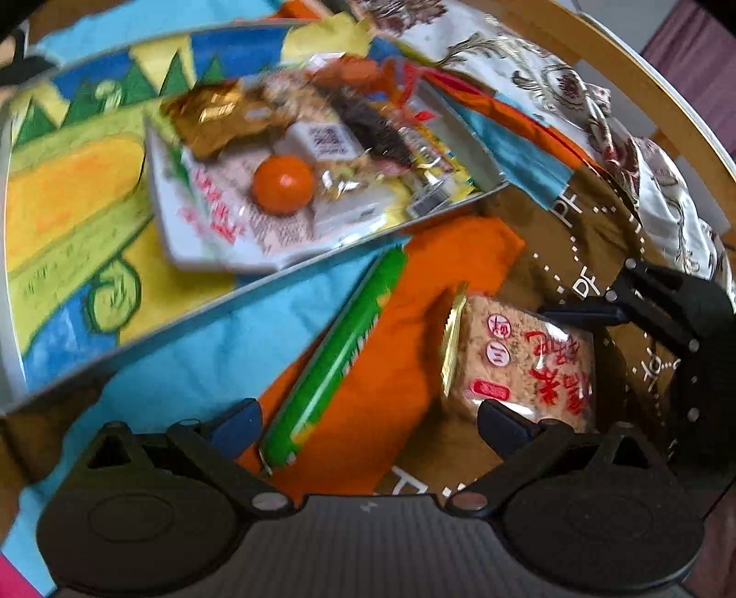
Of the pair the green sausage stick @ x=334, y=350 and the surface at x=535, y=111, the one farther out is the surface at x=535, y=111.
